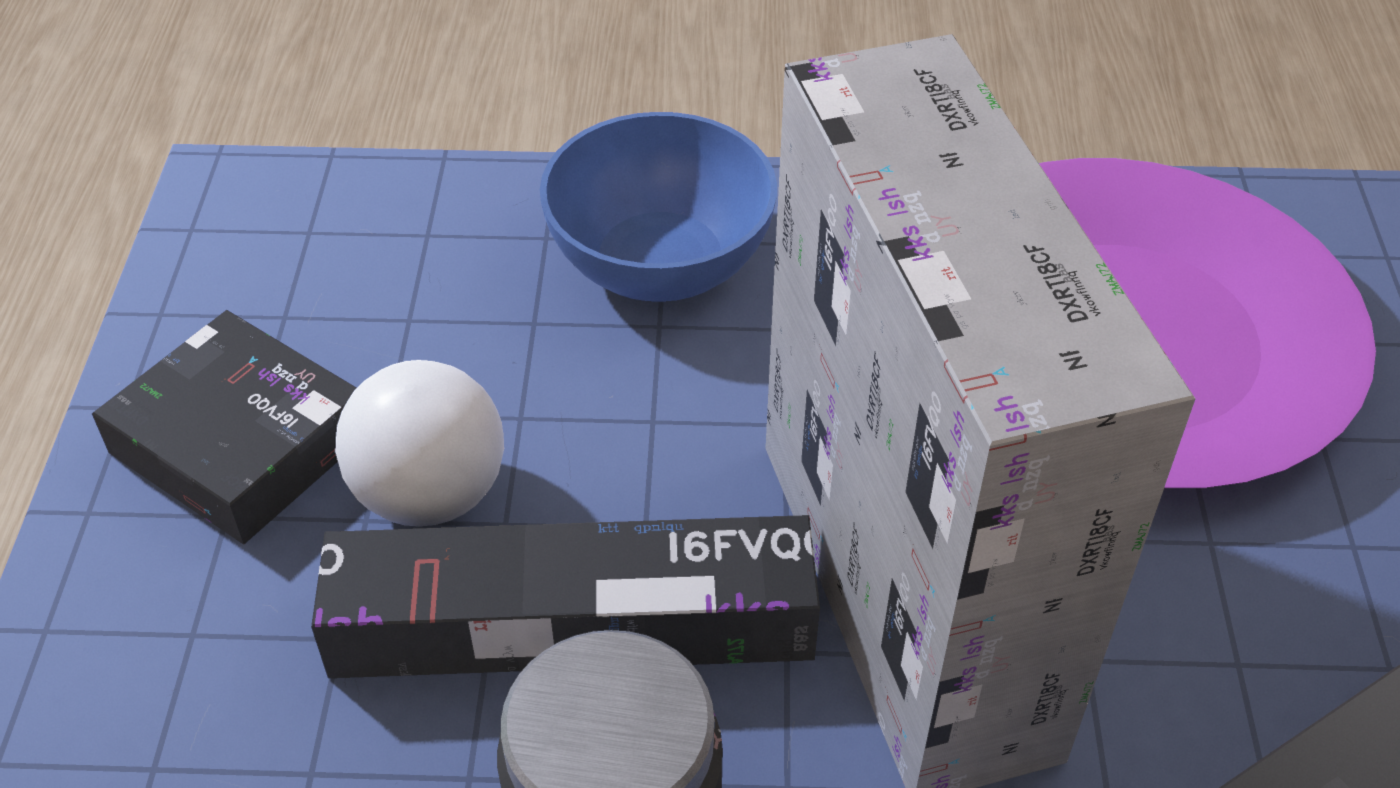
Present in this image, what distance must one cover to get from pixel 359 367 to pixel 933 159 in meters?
0.318

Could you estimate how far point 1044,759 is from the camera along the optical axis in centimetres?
57.1

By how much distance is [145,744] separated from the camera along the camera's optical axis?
58.4 centimetres

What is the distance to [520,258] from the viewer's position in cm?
75.8

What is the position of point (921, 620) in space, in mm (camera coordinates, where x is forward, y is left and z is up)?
(510, -71, -73)

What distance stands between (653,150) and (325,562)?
277 mm

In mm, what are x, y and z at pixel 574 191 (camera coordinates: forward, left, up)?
(752, 60, 96)

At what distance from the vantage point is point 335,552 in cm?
59.7

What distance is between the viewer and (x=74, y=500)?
0.660 meters

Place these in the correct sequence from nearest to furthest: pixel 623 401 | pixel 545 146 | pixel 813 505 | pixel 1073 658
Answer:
pixel 1073 658 → pixel 813 505 → pixel 623 401 → pixel 545 146

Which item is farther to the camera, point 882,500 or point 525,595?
point 525,595

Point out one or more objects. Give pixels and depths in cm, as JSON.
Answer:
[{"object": "bowl", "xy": [658, 203], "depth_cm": 77.3}, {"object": "ball", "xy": [419, 443], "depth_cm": 60.4}]

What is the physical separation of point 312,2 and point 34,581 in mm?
1798

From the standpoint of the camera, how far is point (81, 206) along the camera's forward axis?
78.42 inches

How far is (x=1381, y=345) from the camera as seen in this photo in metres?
0.720

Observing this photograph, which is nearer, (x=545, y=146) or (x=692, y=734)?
(x=692, y=734)

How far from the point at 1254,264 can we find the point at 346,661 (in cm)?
44.8

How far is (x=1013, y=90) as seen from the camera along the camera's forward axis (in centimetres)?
215.2
